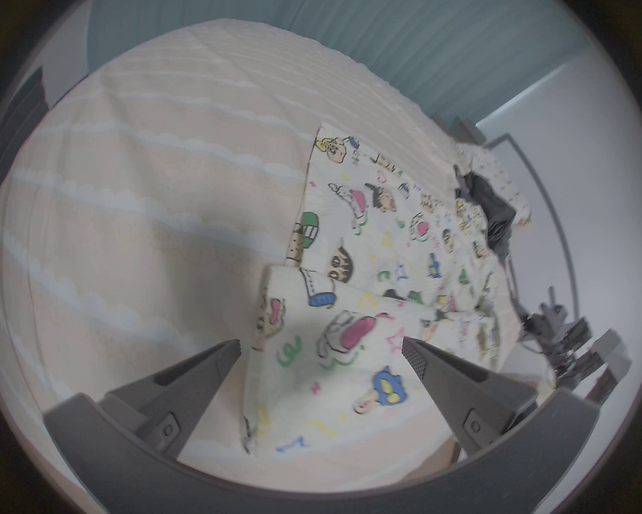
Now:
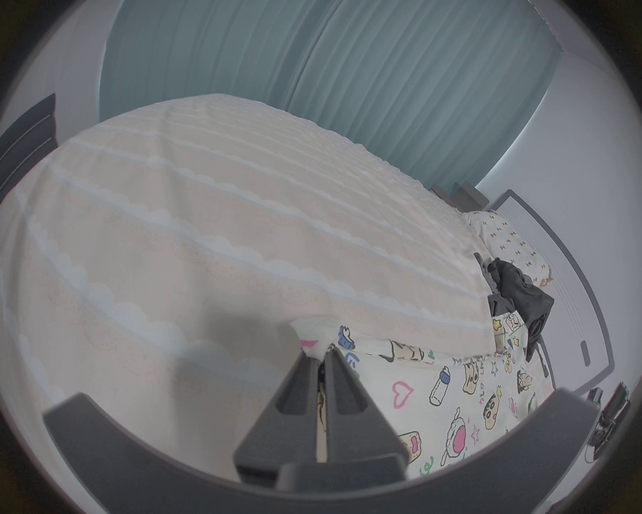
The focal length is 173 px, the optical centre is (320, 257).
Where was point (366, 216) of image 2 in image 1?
[362, 107]
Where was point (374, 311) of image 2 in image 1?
[364, 141]
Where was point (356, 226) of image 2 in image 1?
[354, 109]
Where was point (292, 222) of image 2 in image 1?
[317, 97]
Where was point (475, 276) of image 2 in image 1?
[448, 174]
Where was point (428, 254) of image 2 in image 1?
[406, 141]
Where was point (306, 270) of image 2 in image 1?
[328, 116]
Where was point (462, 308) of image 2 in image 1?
[429, 177]
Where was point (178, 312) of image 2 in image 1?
[273, 114]
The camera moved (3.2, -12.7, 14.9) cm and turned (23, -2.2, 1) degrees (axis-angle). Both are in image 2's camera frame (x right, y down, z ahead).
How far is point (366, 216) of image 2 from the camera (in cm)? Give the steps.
In image 1: (362, 107)
Lens distortion: too large to triangulate
Estimated depth ≈ 26.6 cm
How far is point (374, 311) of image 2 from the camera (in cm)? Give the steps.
In image 1: (364, 141)
Lens distortion: too large to triangulate
Estimated depth ≈ 14.9 cm
